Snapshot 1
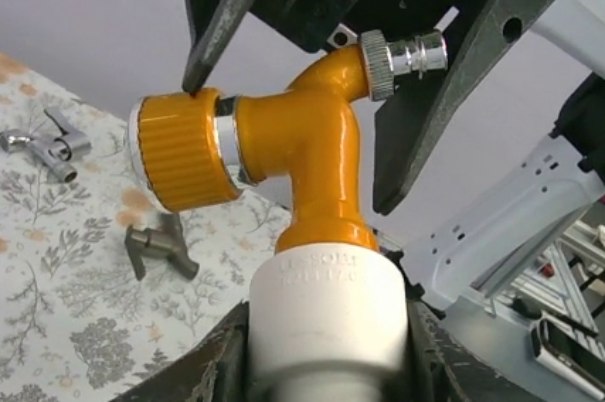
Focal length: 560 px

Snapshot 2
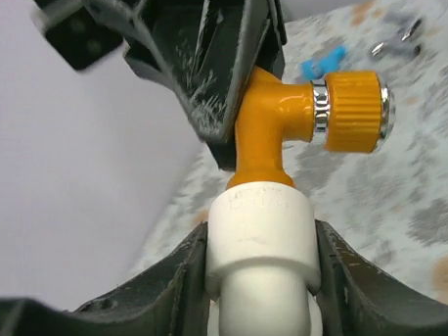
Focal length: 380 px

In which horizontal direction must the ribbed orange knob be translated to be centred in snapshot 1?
right

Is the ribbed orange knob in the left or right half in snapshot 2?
right

